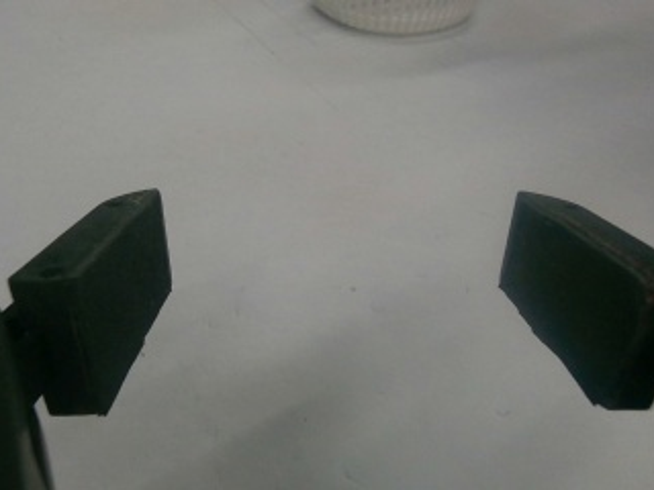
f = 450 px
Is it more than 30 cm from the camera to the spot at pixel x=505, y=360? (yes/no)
no

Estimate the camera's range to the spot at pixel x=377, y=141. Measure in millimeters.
Around 223 mm.

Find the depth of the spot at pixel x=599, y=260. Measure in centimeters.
Roughly 7.7 cm.

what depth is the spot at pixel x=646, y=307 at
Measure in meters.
It's about 0.069 m away.

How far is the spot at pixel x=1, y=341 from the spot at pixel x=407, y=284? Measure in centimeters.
Just about 12.9 cm.

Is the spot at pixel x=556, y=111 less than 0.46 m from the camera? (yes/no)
yes

